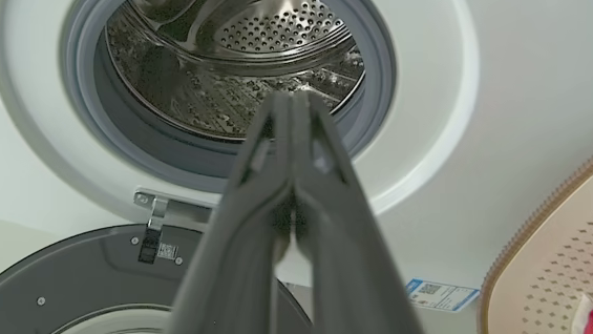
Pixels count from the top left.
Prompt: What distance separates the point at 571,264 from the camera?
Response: about 0.587 m

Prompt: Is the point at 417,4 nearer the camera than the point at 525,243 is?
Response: yes

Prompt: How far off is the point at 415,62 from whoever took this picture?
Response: about 0.506 m

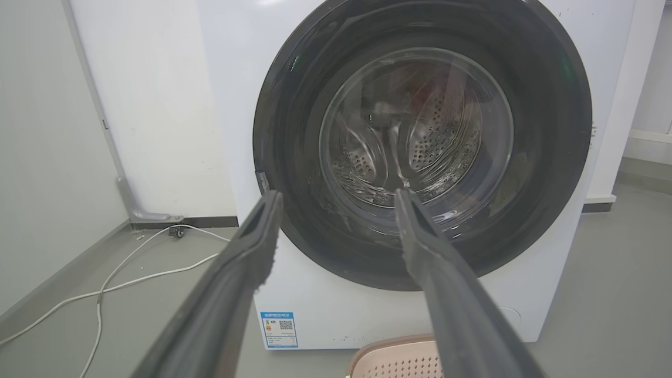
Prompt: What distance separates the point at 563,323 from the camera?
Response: about 0.680 m

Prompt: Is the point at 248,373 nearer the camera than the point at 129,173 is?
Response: yes

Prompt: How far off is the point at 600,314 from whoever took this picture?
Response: about 0.688 m

